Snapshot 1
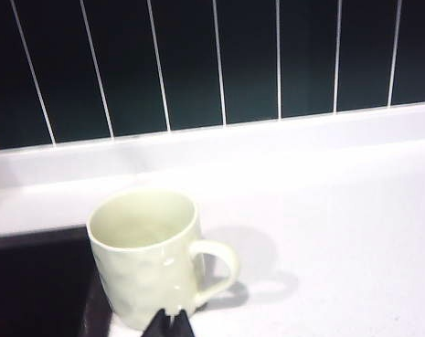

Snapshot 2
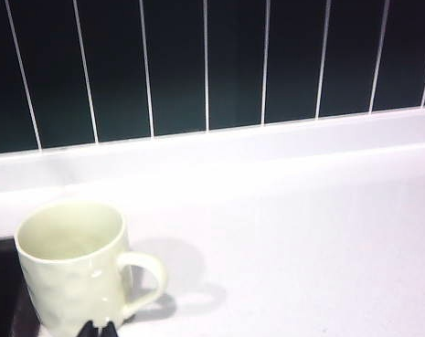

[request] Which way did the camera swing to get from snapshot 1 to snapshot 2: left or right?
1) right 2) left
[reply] 1
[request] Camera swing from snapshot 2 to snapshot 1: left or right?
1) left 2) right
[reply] 1
